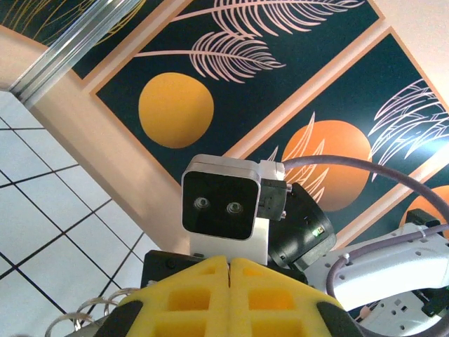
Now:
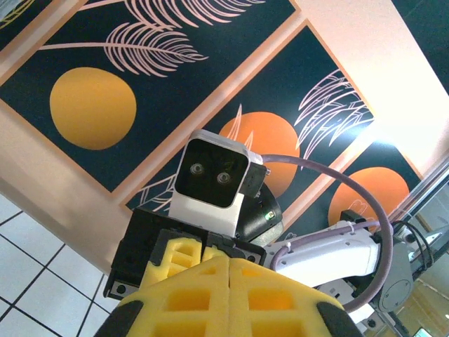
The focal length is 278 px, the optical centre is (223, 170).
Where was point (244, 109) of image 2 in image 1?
[317, 117]
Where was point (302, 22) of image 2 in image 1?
[386, 29]
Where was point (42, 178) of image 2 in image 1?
[126, 171]
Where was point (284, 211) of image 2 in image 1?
[350, 222]
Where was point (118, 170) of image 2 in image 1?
hidden
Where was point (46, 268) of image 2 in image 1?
[132, 251]
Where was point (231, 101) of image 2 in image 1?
[305, 108]
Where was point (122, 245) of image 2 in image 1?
moved
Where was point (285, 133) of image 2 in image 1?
[357, 143]
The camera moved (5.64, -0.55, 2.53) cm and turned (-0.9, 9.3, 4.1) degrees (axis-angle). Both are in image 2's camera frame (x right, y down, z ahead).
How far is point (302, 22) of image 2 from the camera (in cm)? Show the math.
In image 1: (386, 29)
Lens distortion: small
Corrected for the turn = (386, 29) rotated by (0.9, -9.3, -4.1) degrees = (322, 25)
Disparity in x = 322 - 302 = 20 px
Pixels from centre = 322 - 223 = 99 px
Depth = (focal length * move right - pixels from centre * move ahead) / disparity = (278 * 5.64 - 99 * 2.53) / 20 = (1567.92 - 250.47) / 20 = 1317.45 / 20 = 65.9 cm
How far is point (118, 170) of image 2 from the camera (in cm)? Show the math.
In image 1: hidden, so can't triangulate
Estimated depth ≈ 63.8 cm
